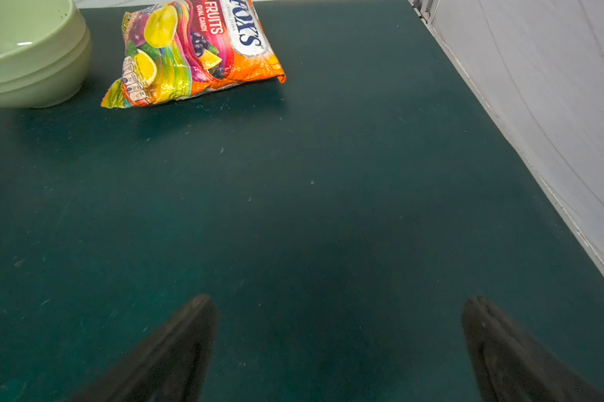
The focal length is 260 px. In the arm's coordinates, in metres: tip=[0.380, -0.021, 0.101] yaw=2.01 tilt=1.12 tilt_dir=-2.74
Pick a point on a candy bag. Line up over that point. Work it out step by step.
Candy bag: pixel (198, 47)
Spot straight below the gripper: (331, 342)
Offset right in the image ≈ -0.131 m
Offset up in the image ≈ 0.214 m
Image right, in the arm's axes = (cos(yaw), sin(yaw)) = (cos(2.01), sin(2.01)) = (-0.425, 0.905)
Image up, in the arm's axes = (-sin(yaw), cos(yaw)) = (-0.905, -0.425)
Move = offset right * image right + offset up * image up = -0.131 * (-0.425, 0.905) + 0.214 * (-0.905, -0.425) = (-0.138, -0.210) m
Goal = tip + move = (0.380, -0.021) + (-0.138, -0.210) = (0.242, -0.231) m
Length of the move = sqrt((-0.138)^2 + (-0.210)^2) = 0.251 m
Lined up to begin with (within 0.02 m)? 0.251 >= 0.02, so no
